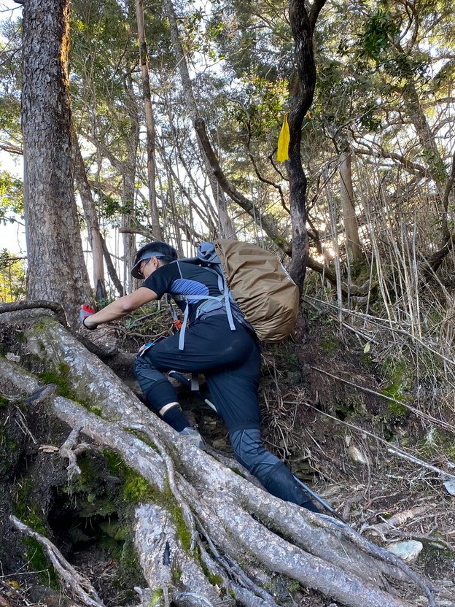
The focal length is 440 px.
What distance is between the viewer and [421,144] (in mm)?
4929

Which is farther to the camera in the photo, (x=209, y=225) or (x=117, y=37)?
(x=117, y=37)

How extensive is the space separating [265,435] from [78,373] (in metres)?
1.52

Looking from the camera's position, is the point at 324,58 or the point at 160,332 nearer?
the point at 160,332

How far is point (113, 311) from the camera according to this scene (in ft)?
9.46

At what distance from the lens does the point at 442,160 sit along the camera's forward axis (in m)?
4.79

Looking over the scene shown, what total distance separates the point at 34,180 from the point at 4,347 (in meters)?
1.40

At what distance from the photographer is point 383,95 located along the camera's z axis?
497 centimetres

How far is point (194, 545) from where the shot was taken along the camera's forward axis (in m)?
1.96

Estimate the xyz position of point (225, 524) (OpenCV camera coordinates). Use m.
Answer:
(-0.01, 1.06, 2.12)

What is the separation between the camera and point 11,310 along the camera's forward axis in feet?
9.26

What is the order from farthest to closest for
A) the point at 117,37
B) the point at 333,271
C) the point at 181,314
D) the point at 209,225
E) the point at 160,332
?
the point at 117,37 > the point at 209,225 > the point at 333,271 > the point at 160,332 > the point at 181,314

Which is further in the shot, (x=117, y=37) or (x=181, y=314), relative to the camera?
(x=117, y=37)

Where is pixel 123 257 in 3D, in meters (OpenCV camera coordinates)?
(-1.90, -0.85, 8.07)

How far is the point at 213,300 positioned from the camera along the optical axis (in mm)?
3016

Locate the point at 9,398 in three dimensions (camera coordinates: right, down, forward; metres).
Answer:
(-1.18, 0.52, 2.37)

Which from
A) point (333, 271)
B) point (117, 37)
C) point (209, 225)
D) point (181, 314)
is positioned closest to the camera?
point (181, 314)

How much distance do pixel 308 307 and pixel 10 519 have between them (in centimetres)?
325

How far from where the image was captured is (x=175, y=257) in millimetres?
3351

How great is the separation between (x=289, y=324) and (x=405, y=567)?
58.1 inches

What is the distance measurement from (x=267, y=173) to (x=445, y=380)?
247 inches

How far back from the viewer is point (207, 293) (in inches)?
119

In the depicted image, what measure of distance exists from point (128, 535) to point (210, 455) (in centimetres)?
66
